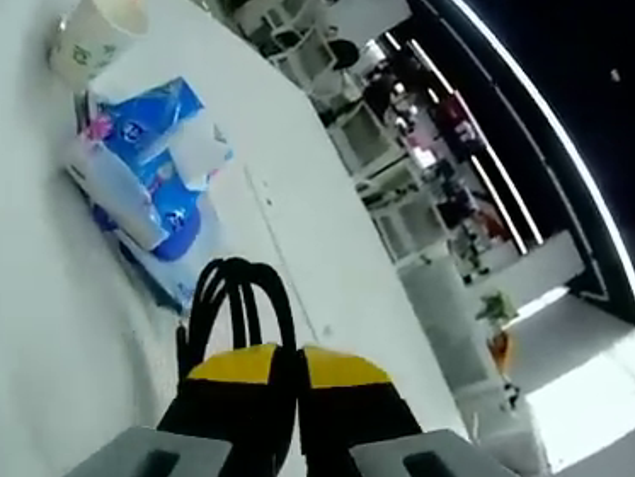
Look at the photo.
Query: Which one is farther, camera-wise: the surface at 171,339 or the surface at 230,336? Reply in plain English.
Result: The surface at 230,336, by depth.
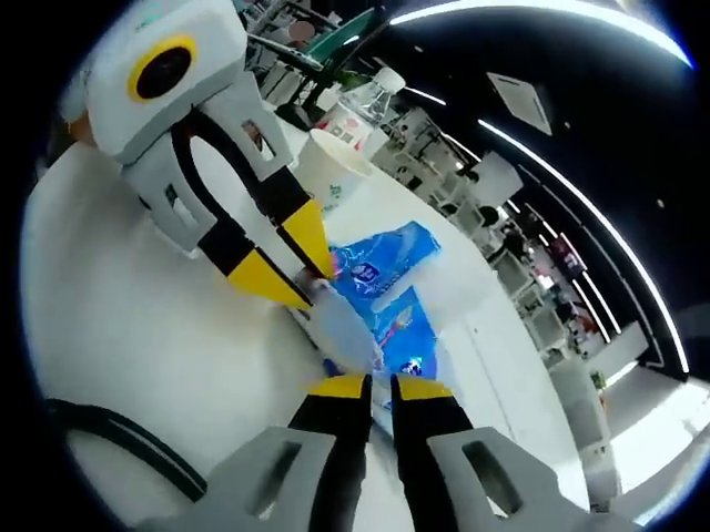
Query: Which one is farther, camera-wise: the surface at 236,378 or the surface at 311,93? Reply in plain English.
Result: The surface at 311,93, by depth.
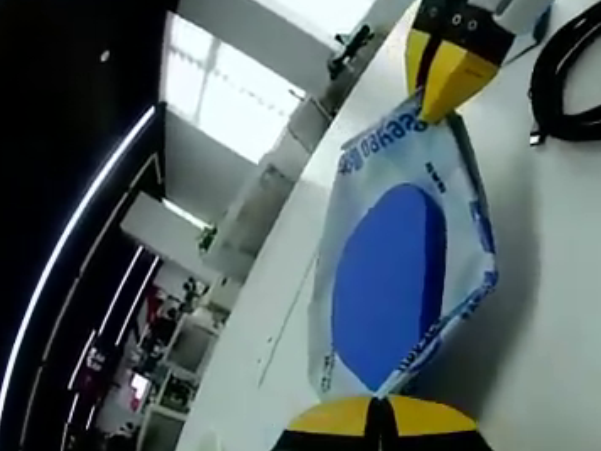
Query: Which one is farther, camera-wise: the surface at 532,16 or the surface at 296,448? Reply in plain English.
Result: The surface at 532,16, by depth.
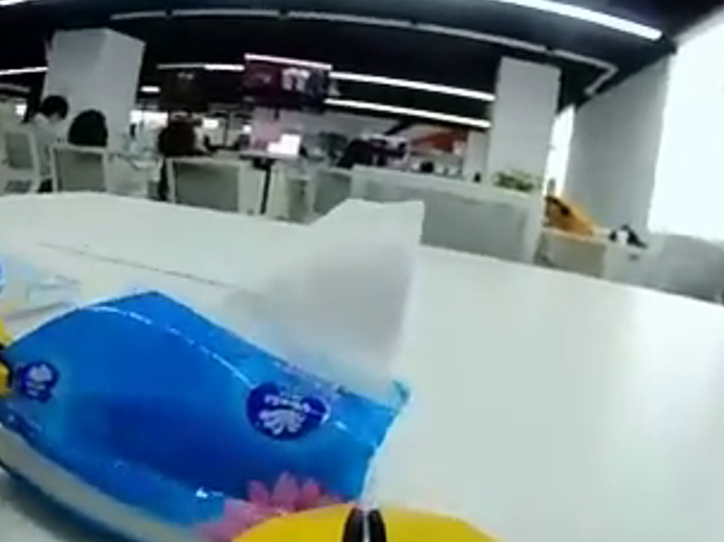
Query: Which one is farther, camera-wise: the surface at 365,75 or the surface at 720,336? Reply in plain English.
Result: The surface at 365,75, by depth.
